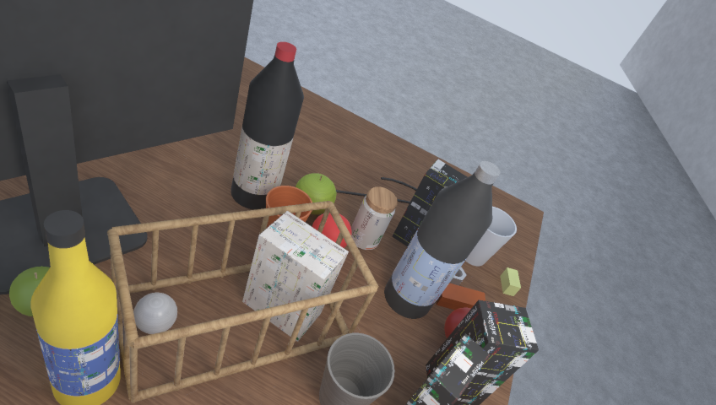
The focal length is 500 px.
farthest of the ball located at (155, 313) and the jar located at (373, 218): The jar.
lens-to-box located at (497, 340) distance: 24.8 inches.
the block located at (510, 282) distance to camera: 37.2 inches.
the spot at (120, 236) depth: 30.7 inches.
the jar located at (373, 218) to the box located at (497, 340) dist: 12.5 inches.
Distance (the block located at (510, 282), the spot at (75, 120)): 30.3 inches.
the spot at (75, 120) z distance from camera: 25.6 inches.
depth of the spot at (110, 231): 24.4 inches.
